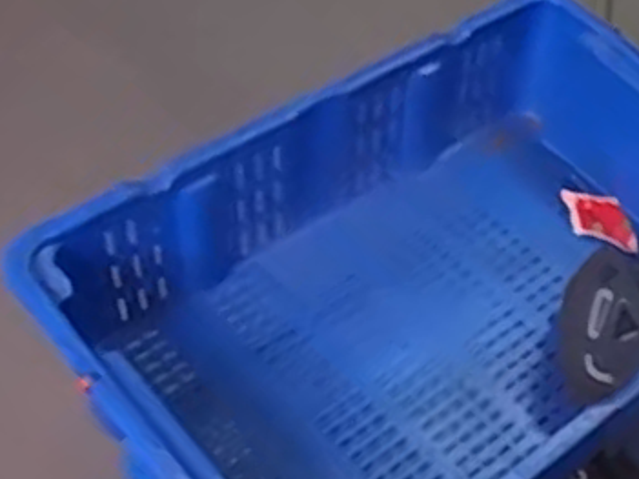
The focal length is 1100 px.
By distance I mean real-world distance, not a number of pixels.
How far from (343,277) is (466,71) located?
26.7 cm

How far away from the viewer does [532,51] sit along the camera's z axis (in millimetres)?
1219

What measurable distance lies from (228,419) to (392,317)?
0.631ft

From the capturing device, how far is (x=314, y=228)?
1.18 meters

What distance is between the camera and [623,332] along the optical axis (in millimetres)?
1001

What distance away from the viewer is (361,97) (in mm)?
1112

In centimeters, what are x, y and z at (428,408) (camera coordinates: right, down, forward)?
(10.2, 15.9, 103.1)

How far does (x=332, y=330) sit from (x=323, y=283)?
0.184 feet

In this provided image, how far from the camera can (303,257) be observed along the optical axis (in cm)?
113.4

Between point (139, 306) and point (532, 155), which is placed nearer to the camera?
point (139, 306)

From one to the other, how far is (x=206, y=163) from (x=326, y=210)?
19.2 cm

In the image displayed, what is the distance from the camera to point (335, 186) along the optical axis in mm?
1171

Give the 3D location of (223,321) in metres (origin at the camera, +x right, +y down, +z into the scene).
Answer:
(-0.092, 0.080, 1.085)

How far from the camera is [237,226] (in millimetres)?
1107

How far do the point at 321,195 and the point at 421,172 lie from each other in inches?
5.25

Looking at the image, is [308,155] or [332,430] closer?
[332,430]

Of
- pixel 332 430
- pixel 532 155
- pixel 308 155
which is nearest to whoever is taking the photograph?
pixel 332 430

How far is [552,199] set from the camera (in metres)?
1.19

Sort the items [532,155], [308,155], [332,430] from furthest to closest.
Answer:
1. [532,155]
2. [308,155]
3. [332,430]

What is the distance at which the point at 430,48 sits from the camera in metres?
1.13

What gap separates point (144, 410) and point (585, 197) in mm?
562

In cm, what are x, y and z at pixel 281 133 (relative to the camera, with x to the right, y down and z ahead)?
(-3.5, -10.0, 107.0)
